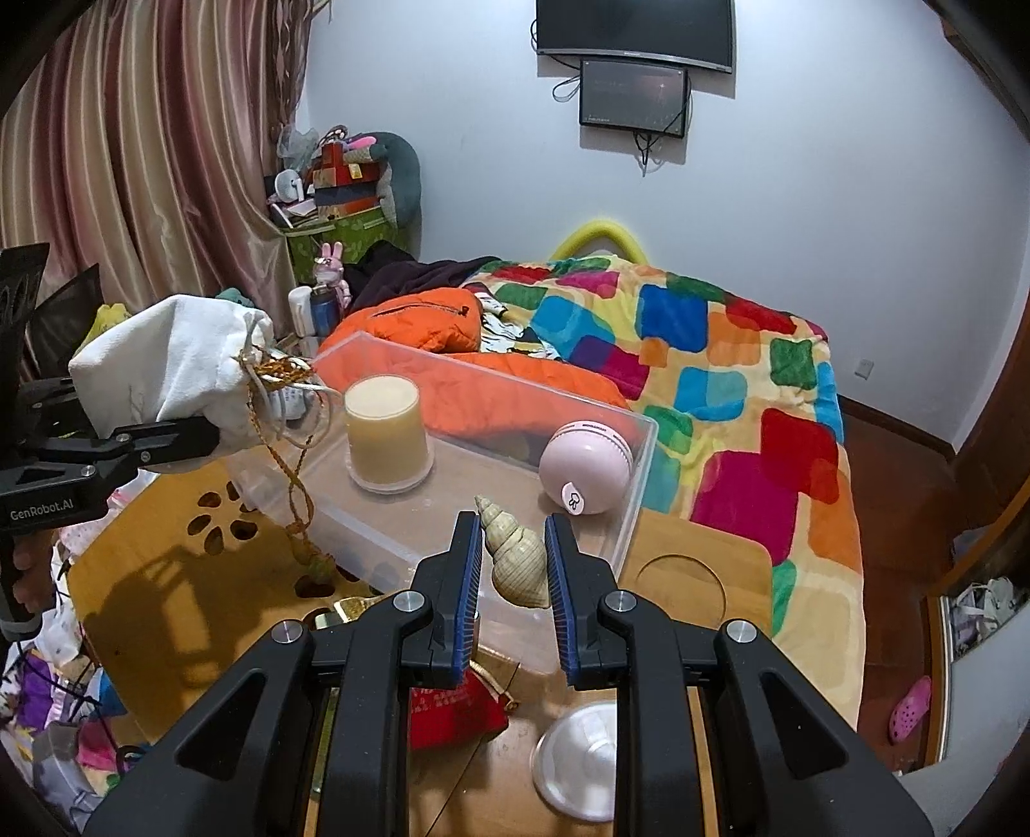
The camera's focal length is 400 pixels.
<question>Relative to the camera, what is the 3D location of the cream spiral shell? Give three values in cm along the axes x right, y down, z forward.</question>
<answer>0.3, 3.6, 11.0</answer>
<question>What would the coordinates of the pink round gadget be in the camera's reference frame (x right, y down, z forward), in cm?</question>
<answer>4.9, 2.5, 24.3</answer>
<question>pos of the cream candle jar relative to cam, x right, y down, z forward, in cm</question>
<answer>-7.8, 0.7, 25.2</answer>
